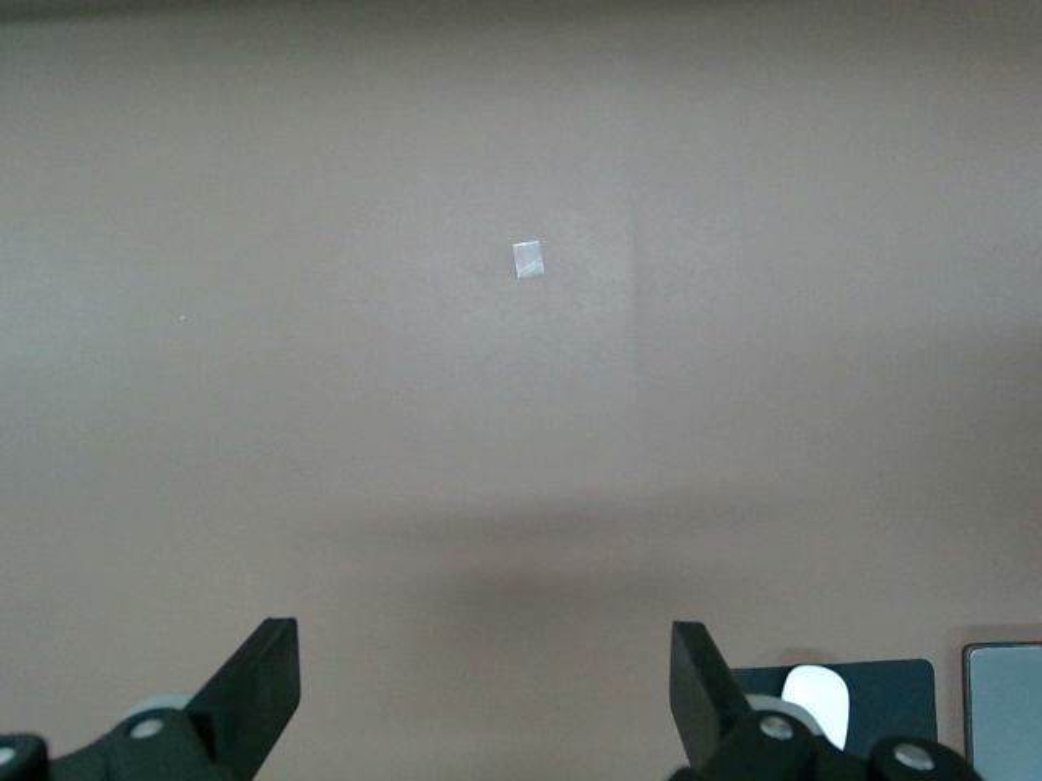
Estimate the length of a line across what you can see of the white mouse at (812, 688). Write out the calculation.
Actual span ≈ 6.6 cm
Edges: (792, 670), (849, 721)
Span in pixels = sqrt((849 - 792)^2 + (721 - 670)^2) = 76 px
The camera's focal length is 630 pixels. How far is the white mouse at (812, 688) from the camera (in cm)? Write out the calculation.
Distance from the camera = focal length * actual span / span in pixels = 630 * 6.6 / 76 = 54.7 cm
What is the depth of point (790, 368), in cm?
55.2
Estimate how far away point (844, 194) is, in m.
0.542
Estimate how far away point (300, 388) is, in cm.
57.6
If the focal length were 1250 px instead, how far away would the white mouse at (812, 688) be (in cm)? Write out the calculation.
Distance from the camera = focal length * actual span / span in pixels = 1250 * 6.6 / 76 = 108.6 cm
